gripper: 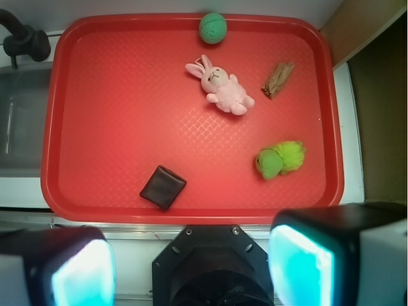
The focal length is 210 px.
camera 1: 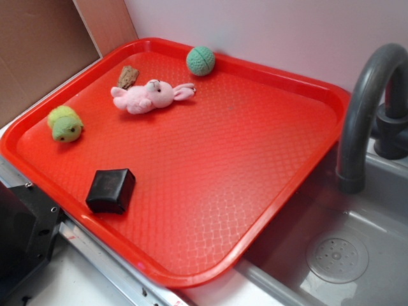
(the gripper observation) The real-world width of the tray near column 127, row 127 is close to 41.4 centimetres.
